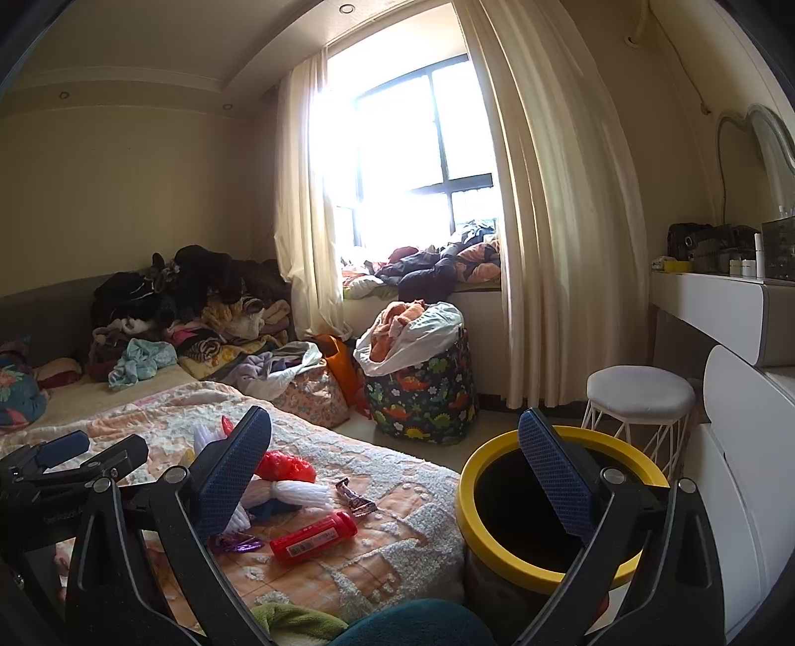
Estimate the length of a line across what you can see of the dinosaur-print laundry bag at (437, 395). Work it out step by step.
Real size ≈ 51.0 cm
Endpoints: (377, 428), (472, 377)
Size in the image = √((472 − 377)² + (428 − 377)²) = 108 px
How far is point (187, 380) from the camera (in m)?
0.982
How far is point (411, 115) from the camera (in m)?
2.179
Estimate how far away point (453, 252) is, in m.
1.580
